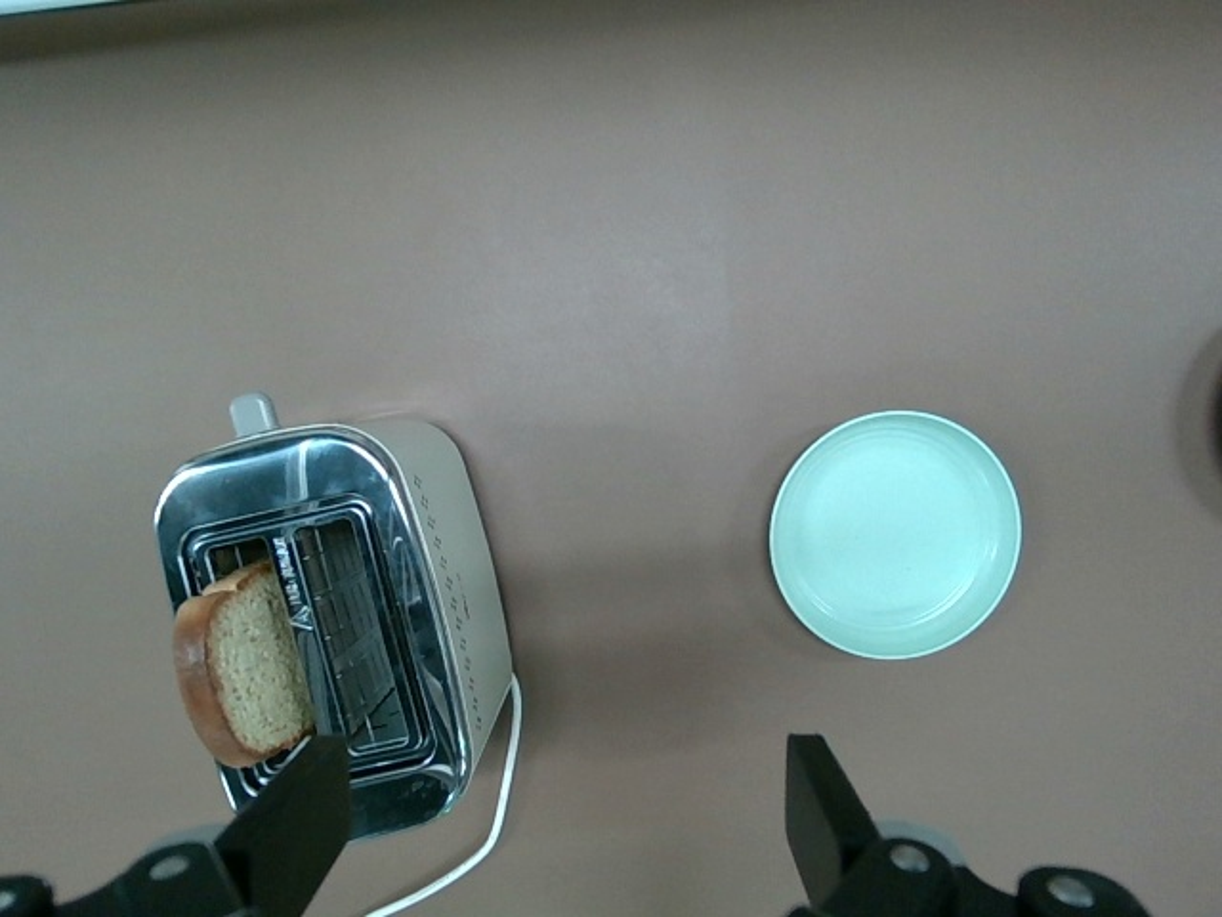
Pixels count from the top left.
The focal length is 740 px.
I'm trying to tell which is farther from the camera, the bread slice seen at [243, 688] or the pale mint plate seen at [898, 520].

The pale mint plate.

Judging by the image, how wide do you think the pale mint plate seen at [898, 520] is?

19.9 centimetres.

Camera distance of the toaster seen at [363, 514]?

42.3 centimetres.

